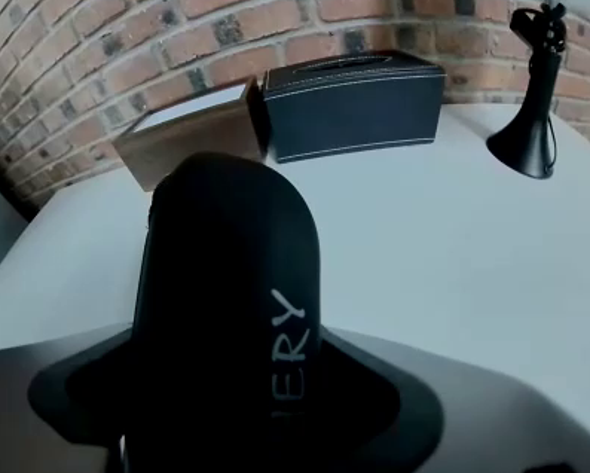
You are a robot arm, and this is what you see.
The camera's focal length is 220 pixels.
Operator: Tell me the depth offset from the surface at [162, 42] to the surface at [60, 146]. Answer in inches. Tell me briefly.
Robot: 3.5 in more distance.
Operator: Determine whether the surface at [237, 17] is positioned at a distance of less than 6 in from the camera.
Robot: No.
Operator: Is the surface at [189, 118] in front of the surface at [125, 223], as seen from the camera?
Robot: Yes.
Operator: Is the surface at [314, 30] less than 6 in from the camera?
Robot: No.
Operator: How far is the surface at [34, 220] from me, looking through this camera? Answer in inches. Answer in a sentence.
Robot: That's 13.1 in.
